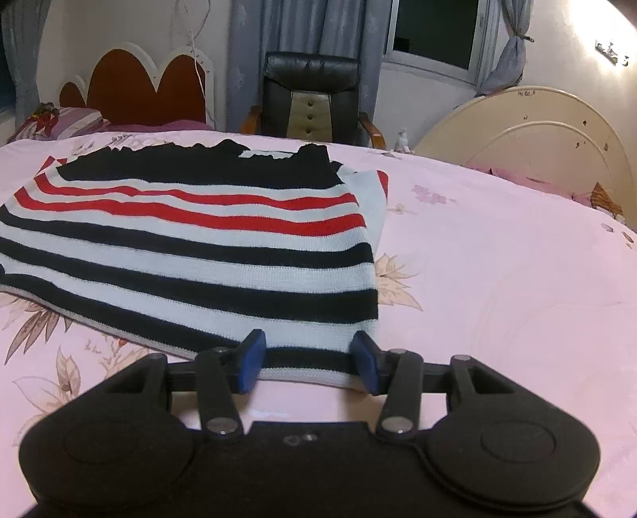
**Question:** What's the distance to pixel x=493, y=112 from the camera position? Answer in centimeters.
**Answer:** 120.3 cm.

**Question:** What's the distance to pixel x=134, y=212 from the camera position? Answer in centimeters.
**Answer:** 21.8 cm.

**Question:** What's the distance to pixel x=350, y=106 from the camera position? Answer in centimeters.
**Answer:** 120.1 cm.

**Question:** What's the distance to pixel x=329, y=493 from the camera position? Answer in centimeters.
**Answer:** 4.1 cm.

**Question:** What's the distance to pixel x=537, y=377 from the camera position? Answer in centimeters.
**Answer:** 14.5 cm.

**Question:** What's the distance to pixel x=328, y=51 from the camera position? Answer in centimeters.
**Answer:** 112.4 cm.

